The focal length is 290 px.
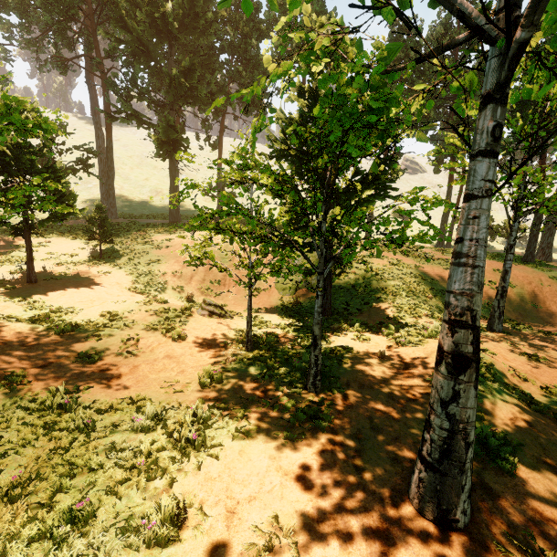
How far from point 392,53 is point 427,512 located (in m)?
6.68

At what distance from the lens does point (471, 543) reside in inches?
159

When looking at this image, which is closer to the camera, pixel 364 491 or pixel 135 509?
pixel 135 509

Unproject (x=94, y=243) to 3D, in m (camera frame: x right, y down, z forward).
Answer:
(-13.99, -2.66, 22.14)

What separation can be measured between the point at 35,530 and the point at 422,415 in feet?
23.9

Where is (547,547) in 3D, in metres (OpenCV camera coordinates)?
(3.79, 3.80, 4.11)

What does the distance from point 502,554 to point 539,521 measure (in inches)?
50.1

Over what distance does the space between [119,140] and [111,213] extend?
4824 centimetres

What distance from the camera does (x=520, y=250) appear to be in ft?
176

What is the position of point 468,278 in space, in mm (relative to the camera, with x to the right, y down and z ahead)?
(2615, -4, 4033)

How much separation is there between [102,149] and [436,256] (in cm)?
3579

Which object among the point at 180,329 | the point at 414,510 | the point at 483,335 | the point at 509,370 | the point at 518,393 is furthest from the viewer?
the point at 483,335

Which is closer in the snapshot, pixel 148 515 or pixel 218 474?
pixel 148 515

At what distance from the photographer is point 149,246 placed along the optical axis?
21.9 meters

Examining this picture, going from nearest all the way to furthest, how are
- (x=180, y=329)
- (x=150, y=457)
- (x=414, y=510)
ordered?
1. (x=414, y=510)
2. (x=150, y=457)
3. (x=180, y=329)

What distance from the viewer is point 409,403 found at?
742cm

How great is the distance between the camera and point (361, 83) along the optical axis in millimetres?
3648

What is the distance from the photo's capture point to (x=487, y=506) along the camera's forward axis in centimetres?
468

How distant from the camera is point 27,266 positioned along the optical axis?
14611 millimetres

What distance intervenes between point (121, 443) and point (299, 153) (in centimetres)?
1291

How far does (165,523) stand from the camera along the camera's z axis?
12.5ft

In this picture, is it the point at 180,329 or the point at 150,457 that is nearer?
the point at 150,457

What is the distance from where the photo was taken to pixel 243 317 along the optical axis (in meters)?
15.1
